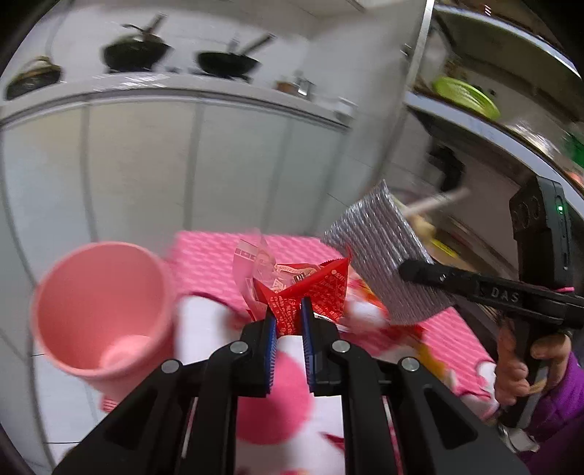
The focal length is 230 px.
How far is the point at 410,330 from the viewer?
0.956 ft

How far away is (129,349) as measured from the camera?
31.1 centimetres

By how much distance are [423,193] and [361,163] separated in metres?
0.565

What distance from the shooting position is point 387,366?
0.070 meters

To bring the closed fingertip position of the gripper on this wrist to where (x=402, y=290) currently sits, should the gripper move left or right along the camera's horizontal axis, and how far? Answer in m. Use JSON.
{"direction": "right", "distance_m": 0.102}

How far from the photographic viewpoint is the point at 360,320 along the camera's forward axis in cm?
27.1

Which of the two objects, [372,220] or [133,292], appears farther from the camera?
[133,292]

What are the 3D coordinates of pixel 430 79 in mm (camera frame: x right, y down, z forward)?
(476, -571, 487)

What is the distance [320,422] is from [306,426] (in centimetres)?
1.6

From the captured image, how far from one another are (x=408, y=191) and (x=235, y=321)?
58.1 centimetres

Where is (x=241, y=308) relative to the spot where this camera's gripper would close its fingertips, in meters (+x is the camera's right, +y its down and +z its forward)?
(-0.061, 0.041, 0.141)

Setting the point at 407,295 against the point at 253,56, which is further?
the point at 253,56

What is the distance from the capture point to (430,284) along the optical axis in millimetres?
155

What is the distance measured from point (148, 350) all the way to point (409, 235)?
0.275 metres

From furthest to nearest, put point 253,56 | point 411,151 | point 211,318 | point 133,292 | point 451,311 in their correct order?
point 253,56, point 411,151, point 451,311, point 133,292, point 211,318

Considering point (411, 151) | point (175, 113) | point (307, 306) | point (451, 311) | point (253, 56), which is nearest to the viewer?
point (307, 306)

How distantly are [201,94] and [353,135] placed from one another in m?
0.785

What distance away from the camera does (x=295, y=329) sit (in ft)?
0.348

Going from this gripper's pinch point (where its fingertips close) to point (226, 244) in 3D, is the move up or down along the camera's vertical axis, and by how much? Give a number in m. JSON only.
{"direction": "up", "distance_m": 0.040}

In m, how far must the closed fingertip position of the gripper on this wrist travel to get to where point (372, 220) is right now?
0.116

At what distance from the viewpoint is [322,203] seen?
1.294m

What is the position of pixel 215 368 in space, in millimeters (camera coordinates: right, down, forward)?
(-25, 41, 66)

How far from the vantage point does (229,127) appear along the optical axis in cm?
71.2

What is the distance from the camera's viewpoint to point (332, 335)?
3.47 inches

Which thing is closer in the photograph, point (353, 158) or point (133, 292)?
point (133, 292)

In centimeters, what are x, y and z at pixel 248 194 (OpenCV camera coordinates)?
(-18.0, -23.4, 95.1)

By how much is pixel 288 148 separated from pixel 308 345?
966mm
